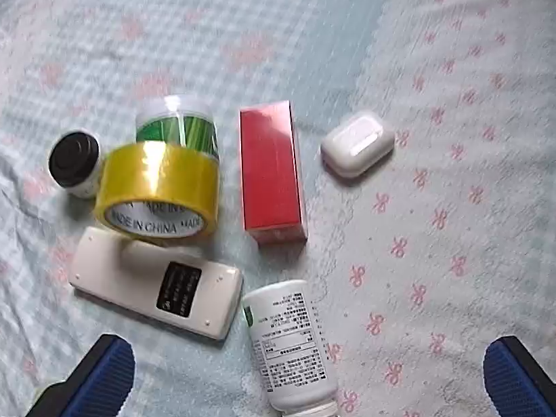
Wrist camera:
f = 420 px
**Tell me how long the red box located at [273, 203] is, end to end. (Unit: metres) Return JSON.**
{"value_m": 0.111}

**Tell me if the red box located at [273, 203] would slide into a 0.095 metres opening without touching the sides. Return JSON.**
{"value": true}

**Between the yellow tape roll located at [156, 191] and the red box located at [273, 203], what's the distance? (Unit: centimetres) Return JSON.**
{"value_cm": 8.4}

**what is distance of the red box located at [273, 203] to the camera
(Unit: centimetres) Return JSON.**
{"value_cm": 30.1}

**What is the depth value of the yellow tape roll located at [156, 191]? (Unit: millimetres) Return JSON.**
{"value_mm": 267}

